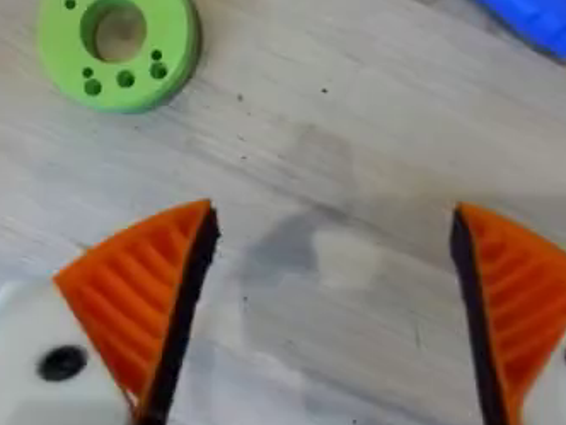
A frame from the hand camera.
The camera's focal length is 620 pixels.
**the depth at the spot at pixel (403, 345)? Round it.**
36 cm.

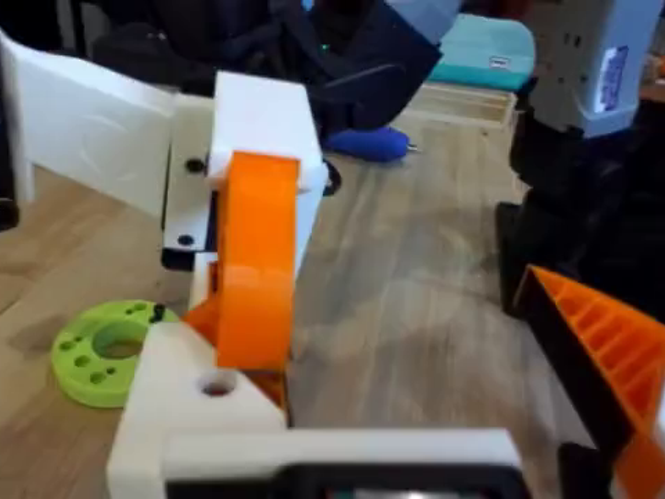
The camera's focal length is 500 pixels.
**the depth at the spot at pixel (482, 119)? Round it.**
83 cm.

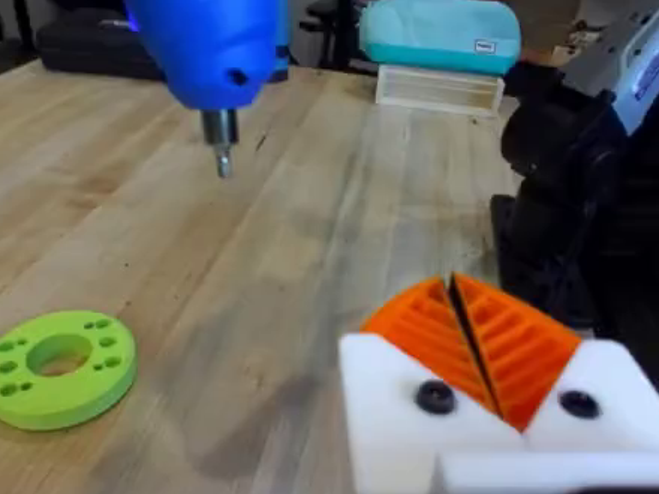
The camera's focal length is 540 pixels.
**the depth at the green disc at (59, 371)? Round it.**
34 cm.

